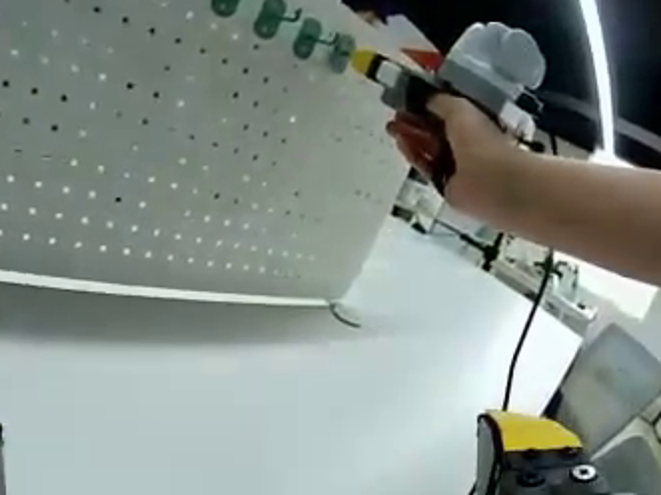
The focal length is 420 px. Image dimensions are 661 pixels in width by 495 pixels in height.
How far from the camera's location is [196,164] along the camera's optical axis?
388mm

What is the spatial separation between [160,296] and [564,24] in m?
3.88

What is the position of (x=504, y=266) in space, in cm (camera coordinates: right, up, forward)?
(144.7, -16.5, 329.4)

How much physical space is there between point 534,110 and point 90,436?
41.9 centimetres

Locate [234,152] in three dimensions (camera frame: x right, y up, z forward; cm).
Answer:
(-9.5, 9.6, 41.2)

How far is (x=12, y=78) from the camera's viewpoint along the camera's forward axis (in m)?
0.23

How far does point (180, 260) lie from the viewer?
0.43 meters

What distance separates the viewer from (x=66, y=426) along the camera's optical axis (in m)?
0.22

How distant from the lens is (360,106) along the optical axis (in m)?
0.49

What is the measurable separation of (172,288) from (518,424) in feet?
1.33

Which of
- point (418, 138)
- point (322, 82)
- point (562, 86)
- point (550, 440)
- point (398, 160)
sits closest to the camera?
point (550, 440)

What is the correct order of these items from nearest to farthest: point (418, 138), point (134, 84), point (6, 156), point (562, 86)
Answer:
point (6, 156) → point (134, 84) → point (418, 138) → point (562, 86)

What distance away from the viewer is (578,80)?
3602 millimetres

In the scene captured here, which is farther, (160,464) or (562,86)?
(562,86)

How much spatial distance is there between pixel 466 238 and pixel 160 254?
1998 mm

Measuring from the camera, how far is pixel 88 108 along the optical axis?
0.953ft

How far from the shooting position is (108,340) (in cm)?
32.5

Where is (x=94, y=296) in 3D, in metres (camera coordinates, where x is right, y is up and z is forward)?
(-0.228, -0.051, 0.368)

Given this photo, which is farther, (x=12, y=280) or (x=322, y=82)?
(x=322, y=82)

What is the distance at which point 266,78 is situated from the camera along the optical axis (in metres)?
0.39

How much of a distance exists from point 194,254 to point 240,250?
5.9 centimetres

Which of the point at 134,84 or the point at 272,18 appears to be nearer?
the point at 134,84

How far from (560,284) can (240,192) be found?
3.63m
